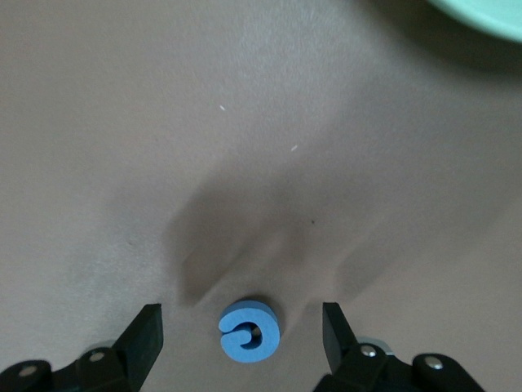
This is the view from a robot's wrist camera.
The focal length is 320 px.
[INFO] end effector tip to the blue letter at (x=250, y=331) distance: 0.4 inches
